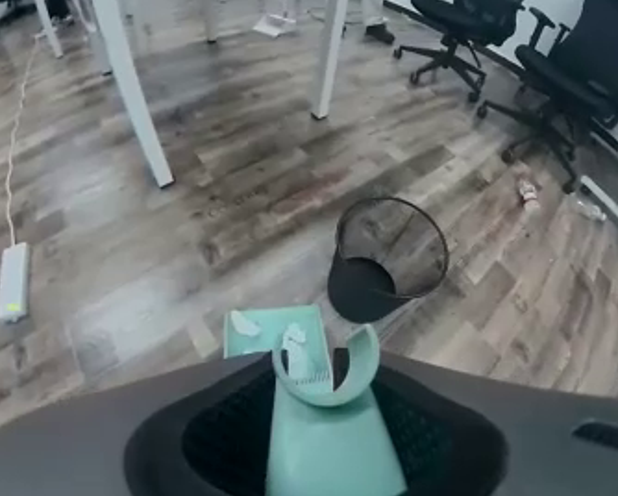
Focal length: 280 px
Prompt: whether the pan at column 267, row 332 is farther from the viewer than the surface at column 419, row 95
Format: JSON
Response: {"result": false}

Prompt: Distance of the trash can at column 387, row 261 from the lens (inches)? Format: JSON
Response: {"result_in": 31.2}

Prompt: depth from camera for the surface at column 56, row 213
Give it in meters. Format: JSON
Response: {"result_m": 0.763}

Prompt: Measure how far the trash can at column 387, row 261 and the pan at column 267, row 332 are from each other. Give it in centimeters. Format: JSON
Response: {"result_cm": 38.5}

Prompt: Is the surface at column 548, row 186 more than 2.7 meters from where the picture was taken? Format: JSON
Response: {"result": false}

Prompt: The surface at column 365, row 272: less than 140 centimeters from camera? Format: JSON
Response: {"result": true}

